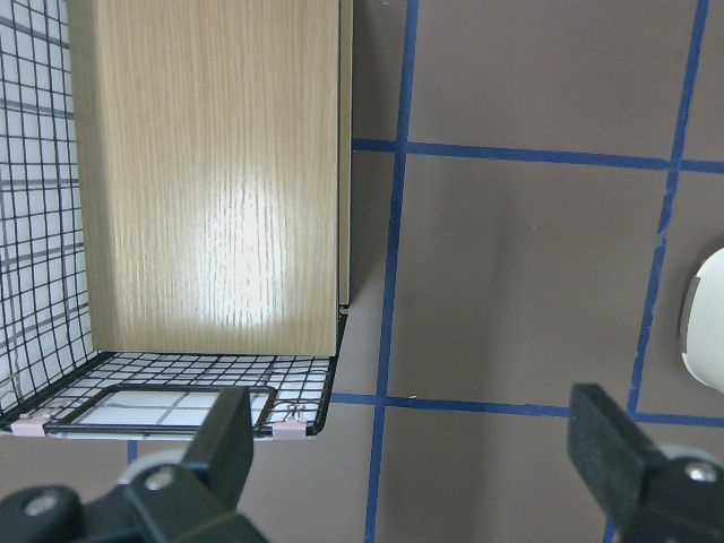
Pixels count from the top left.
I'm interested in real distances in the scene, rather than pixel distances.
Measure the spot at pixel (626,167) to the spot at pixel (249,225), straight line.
13 inches
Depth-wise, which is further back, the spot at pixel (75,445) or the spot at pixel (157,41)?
the spot at pixel (75,445)
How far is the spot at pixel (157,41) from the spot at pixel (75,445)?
15 inches
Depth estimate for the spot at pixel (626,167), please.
18 inches
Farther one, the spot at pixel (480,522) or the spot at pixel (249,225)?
the spot at pixel (480,522)
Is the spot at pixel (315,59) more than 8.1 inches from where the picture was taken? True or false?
true
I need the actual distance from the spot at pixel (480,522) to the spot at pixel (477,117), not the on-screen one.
15 inches
